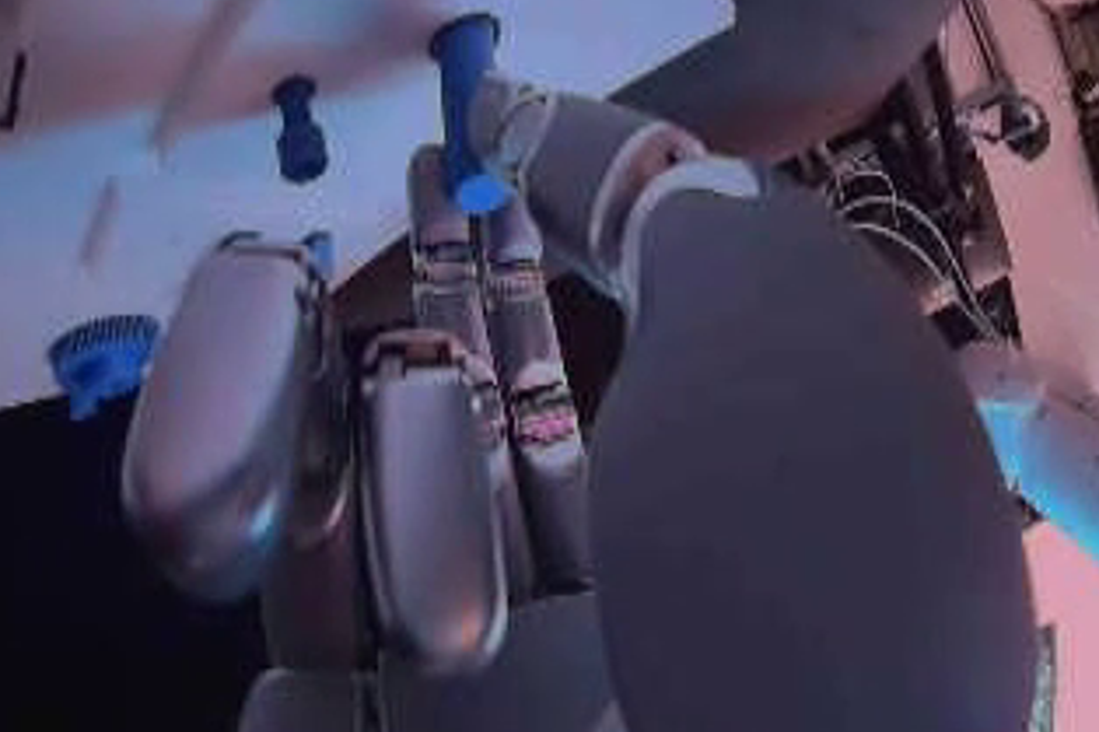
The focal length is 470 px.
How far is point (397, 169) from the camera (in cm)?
18.6
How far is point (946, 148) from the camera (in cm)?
51.7
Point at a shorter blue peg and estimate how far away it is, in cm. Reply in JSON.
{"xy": [299, 127], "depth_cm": 10.3}
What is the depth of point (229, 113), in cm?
9.9
